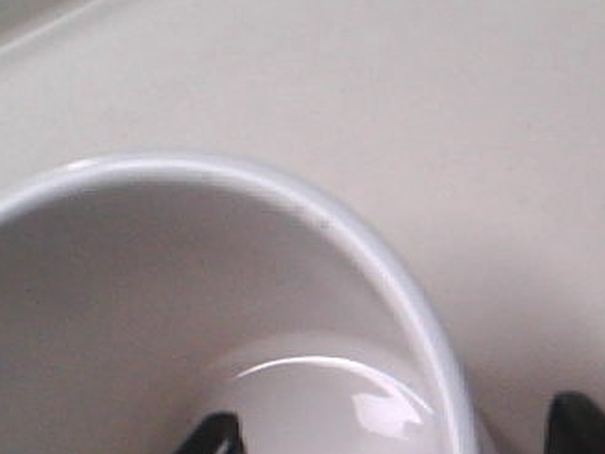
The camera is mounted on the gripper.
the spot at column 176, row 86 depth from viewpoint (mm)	247
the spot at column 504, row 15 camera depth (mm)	224
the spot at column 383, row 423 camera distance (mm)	196
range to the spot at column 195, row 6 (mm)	255
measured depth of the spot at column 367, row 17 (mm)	236
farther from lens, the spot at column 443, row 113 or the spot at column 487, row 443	spot at column 443, row 113
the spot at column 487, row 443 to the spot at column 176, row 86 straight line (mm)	124
